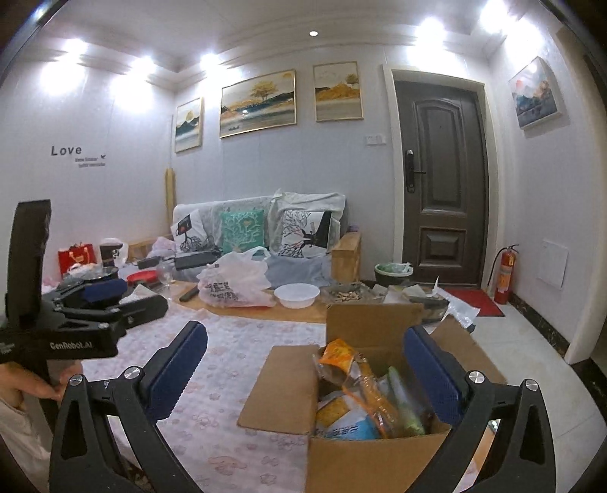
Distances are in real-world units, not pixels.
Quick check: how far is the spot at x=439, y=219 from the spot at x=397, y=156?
~2.3 feet
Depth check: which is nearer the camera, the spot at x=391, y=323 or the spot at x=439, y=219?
the spot at x=391, y=323
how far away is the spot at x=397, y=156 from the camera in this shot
~5.4 feet
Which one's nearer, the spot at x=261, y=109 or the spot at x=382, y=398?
the spot at x=382, y=398
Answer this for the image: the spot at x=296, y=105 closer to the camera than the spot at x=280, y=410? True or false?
false
